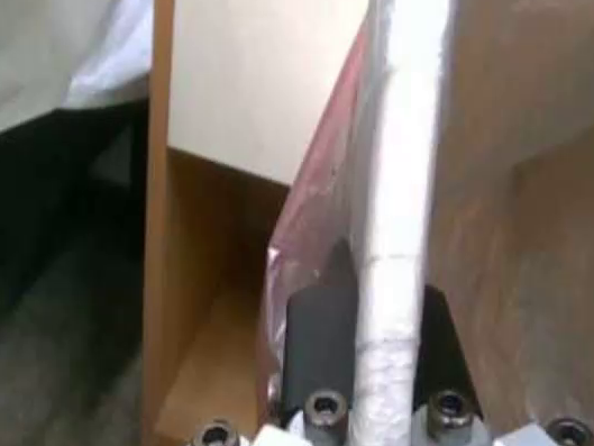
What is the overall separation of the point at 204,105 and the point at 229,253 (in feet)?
1.05

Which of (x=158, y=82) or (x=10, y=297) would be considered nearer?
(x=158, y=82)

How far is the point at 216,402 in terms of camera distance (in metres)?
0.54

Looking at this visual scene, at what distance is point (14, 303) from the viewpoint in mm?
657

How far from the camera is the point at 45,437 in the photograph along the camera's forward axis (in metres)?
0.55

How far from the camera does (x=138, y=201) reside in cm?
80.1

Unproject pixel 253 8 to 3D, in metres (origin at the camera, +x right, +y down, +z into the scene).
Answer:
(-0.025, -0.093, 0.324)

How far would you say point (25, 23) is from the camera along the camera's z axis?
235mm

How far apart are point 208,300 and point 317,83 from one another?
32.8 centimetres

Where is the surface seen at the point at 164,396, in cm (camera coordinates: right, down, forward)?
(-12.6, 12.3, 51.8)

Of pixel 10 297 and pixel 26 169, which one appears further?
pixel 10 297

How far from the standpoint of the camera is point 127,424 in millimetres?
580

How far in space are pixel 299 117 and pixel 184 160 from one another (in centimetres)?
13.1

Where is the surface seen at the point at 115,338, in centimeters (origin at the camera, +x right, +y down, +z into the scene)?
(-21.9, 10.4, 65.7)

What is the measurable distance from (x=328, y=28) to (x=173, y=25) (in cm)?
10.6

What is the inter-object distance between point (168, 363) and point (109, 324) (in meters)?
0.19

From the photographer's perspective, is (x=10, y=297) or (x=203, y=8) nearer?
(x=203, y=8)

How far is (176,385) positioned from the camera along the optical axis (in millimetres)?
543

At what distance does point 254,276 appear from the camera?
681mm

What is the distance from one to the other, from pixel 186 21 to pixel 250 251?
384mm

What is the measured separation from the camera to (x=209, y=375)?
1.834 ft
